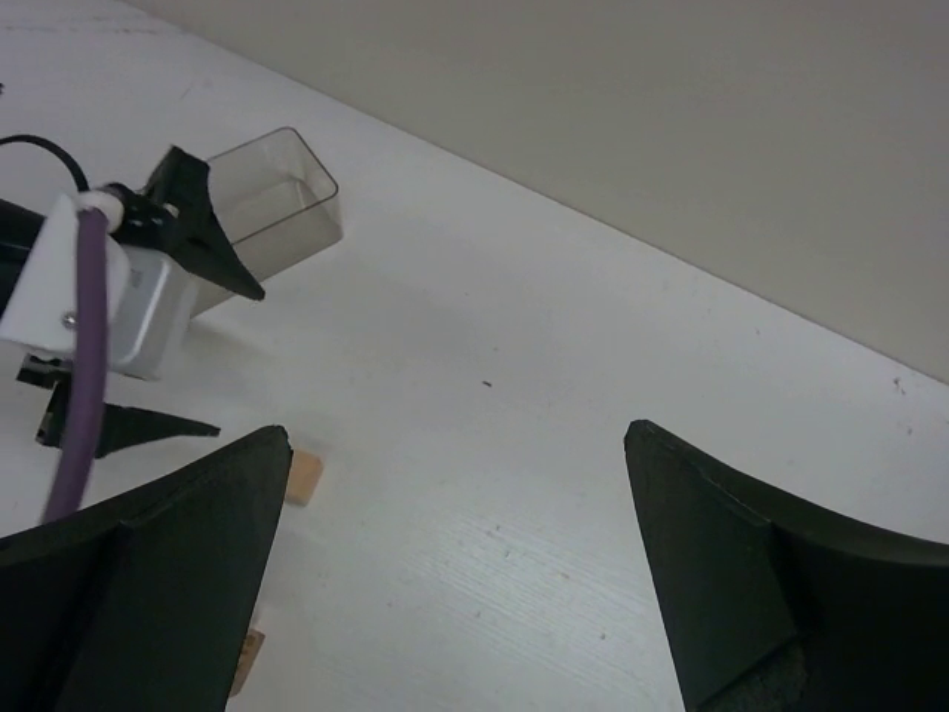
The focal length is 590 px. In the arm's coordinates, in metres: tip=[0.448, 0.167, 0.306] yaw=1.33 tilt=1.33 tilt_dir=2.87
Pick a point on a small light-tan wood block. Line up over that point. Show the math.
Small light-tan wood block: at (307, 466)
Going straight down, the gripper lands at: (416, 569)
Error right in the picture: about -0.077 m
Error up in the picture: about 0.060 m
Picture right, in the arm's axes = (cos(yaw), sin(yaw)) = (cos(1.33), sin(1.33)) = (0.238, 0.971)
Picture up, in the arm's axes = (-sin(yaw), cos(yaw)) = (-0.971, 0.238)
Move = error right * picture right + error up * picture up = -0.077 * (0.238, 0.971) + 0.060 * (-0.971, 0.238) = (-0.077, -0.060) m
Goal = tip + move = (0.448, 0.167) + (-0.077, -0.060) = (0.371, 0.107) m
Distance to move = sqrt((-0.077)^2 + (-0.060)^2) = 0.098 m
Lined up before the move (within 0.02 m)? 0.098 >= 0.02, so no
